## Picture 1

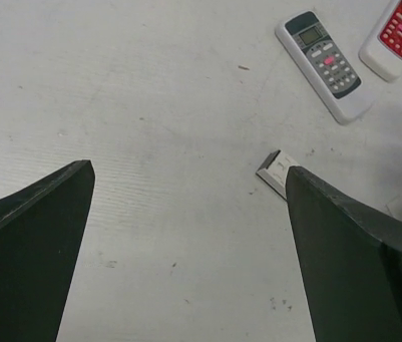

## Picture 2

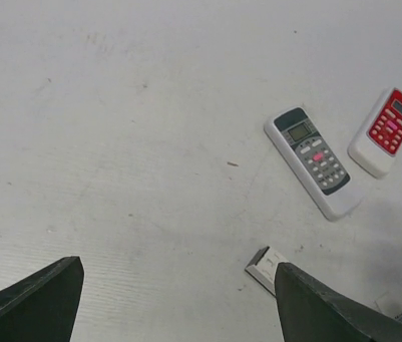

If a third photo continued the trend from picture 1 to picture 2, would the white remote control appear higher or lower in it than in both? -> lower
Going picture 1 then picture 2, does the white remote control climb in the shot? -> no
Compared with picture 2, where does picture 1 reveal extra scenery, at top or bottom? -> bottom
